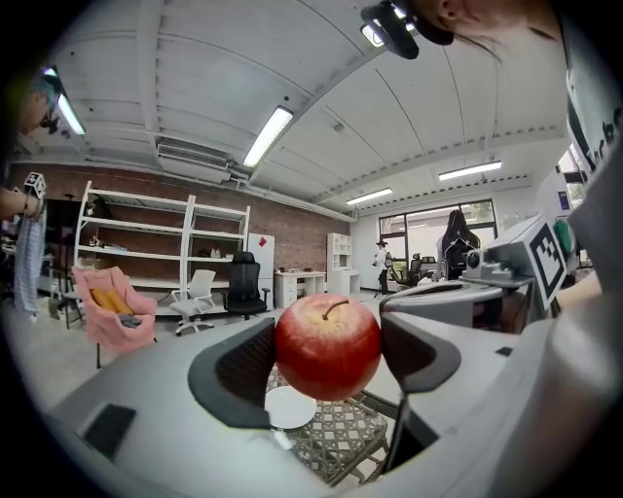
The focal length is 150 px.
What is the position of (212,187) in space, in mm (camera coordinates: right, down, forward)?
(-1855, -1029, 2104)

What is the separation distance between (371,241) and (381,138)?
9.077ft

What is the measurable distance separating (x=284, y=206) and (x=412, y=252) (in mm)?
3195

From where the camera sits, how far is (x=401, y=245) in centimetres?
352.0

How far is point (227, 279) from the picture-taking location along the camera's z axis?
2.163 meters

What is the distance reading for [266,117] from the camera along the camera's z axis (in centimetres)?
124.1

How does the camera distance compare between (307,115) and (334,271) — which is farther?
(334,271)

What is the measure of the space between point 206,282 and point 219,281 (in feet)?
1.635

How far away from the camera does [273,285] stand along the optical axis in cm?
255.6

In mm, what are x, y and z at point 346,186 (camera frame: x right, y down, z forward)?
(505, -1203, 2773)

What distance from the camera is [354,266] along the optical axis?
13.752ft

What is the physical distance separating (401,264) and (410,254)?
33.3cm

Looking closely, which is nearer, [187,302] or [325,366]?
[325,366]

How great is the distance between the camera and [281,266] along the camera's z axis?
2.905 meters

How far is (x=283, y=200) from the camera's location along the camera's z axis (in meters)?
2.841

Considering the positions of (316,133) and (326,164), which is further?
(326,164)

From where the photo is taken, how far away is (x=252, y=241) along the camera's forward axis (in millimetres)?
2169

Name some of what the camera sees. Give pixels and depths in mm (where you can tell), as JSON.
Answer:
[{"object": "apple", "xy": [327, 345], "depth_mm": 81}, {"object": "plate", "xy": [291, 408]}]
